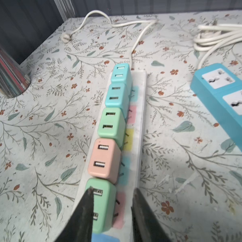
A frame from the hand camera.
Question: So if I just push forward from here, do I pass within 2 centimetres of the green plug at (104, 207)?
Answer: no

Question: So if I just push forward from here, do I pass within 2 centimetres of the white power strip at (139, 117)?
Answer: no

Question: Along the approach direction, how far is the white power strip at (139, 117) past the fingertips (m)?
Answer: 0.131 metres from the fingertips.

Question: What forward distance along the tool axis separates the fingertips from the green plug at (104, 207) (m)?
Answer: Close to 0.017 metres.

